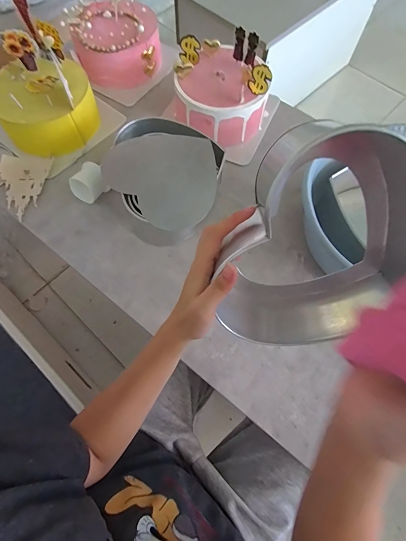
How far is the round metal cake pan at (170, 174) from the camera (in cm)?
53.1
